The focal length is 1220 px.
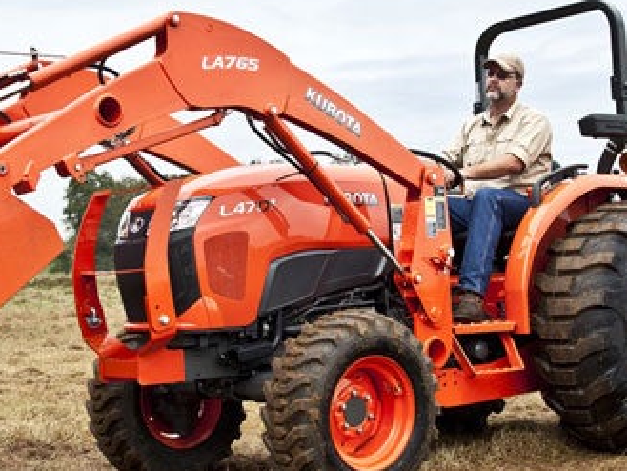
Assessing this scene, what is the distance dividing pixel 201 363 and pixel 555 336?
1.90m

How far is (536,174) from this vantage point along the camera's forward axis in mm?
7026

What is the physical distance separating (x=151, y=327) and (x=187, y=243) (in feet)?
1.47

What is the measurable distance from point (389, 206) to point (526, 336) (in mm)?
1054

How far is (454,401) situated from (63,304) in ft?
54.3

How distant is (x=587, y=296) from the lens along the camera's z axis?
6397mm

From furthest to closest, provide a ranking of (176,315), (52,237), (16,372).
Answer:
(16,372), (176,315), (52,237)

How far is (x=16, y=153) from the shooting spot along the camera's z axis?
460 cm

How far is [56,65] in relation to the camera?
520cm

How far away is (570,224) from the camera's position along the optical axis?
6.94m

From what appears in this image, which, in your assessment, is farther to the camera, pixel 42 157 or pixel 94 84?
pixel 94 84

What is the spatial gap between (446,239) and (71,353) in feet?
29.3

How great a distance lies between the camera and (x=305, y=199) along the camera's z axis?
20.2ft

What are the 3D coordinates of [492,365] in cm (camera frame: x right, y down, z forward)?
(96, 70, 660)

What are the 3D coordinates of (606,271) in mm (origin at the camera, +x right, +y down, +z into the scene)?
(1542, 191, 6479)

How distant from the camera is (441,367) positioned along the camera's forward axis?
246 inches

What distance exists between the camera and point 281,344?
596 cm

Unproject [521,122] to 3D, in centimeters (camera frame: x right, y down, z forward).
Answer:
(119, -65, 708)

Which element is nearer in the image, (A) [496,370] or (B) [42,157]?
(B) [42,157]

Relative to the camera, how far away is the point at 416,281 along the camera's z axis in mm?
6174

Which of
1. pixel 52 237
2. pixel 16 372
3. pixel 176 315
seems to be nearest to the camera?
pixel 52 237

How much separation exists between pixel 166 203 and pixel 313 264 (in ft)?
2.67
